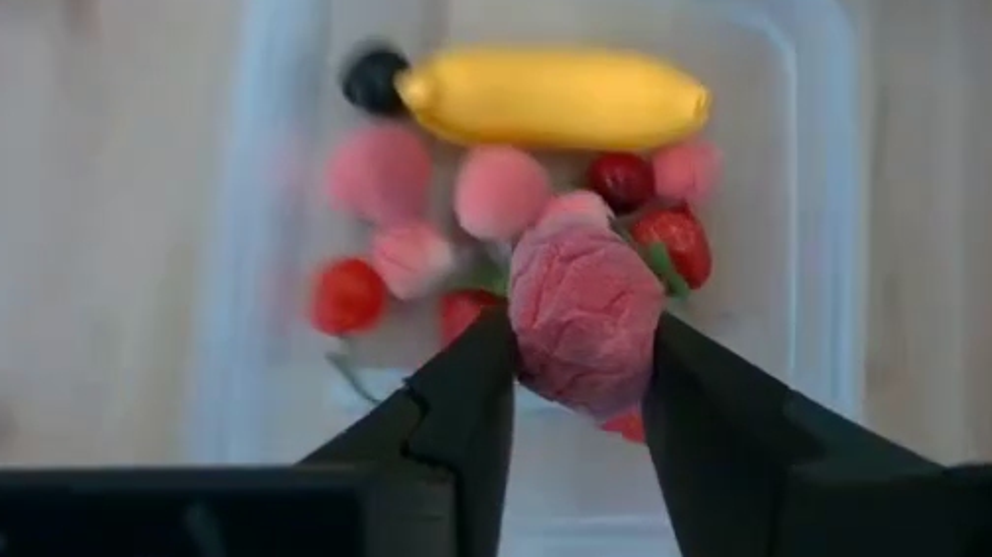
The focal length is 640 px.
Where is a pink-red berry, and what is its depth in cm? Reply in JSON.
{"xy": [585, 315], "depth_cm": 9.3}
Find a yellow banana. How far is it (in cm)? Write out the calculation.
Pixel: (552, 97)
Edges: (402, 95), (709, 102)
Size in pixels = √((709 − 402)² + (102 − 95)²) = 307 px
Physical size ≈ 10.1 cm
Distance from the camera = focal length × physical size / size in pixels = 640 × 10.1 / 307 = 21.1 cm
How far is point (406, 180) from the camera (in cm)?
19.5
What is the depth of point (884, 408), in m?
0.249
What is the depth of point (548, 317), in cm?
9.2
